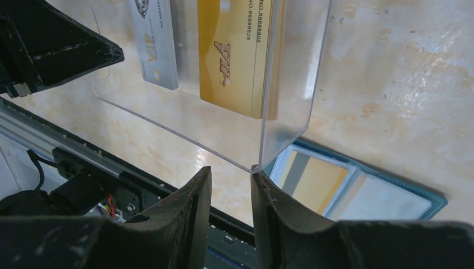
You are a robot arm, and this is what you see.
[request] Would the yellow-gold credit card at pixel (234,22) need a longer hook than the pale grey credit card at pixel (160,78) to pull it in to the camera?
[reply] No.
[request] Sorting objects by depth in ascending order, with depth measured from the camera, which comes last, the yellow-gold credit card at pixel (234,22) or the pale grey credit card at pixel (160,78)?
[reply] The pale grey credit card.
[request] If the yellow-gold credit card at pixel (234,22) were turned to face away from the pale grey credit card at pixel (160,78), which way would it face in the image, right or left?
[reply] Right.
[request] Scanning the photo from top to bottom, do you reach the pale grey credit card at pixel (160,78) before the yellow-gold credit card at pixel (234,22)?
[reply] No.
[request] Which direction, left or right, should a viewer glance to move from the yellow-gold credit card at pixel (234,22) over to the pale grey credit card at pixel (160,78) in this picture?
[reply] Left.
